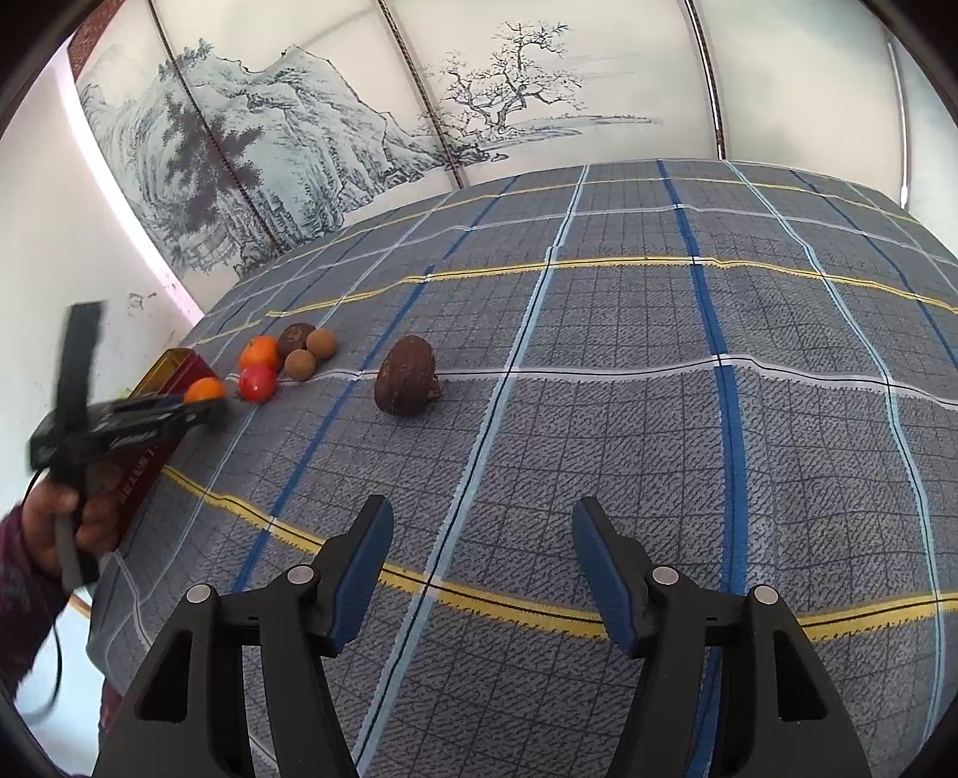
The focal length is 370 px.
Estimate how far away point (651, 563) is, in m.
0.077
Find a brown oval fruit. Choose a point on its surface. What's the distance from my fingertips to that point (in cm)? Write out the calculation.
Where the fingertips would meet: at (483, 507), depth: about 12.9 cm
Brown oval fruit: at (406, 383), depth: about 17.2 cm
Forward = object depth - fingertip depth = 17.2 - 12.9 = 4.3 cm
Right of the fingertips: about -3.6 cm
Down from the fingertips: about -4.7 cm
Straight-line distance = sqrt(forward^2 + right^2 + down^2) = sqrt(4.3^2 + (-3.6)^2 + (-4.7)^2) = 7.3 cm
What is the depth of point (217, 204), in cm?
66.3
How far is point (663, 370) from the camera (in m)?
0.155
